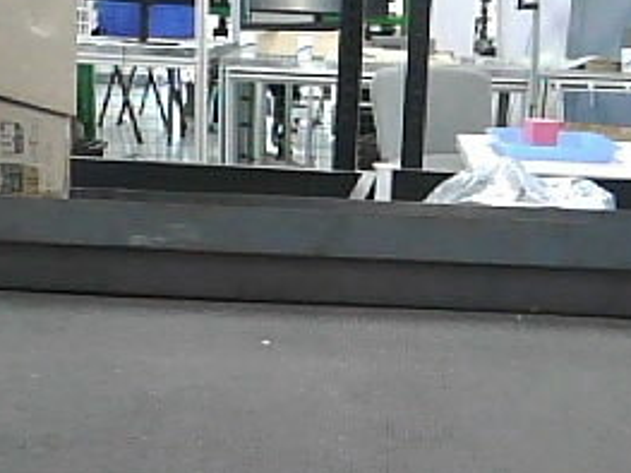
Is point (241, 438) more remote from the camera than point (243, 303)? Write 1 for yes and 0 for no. 0
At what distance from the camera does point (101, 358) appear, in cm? about 78.6 cm
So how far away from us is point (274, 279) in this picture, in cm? about 93.2 cm
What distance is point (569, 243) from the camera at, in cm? about 90.1 cm
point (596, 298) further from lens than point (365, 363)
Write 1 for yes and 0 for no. 1
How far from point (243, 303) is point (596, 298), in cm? about 27.5 cm
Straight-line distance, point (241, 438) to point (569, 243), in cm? about 36.0 cm
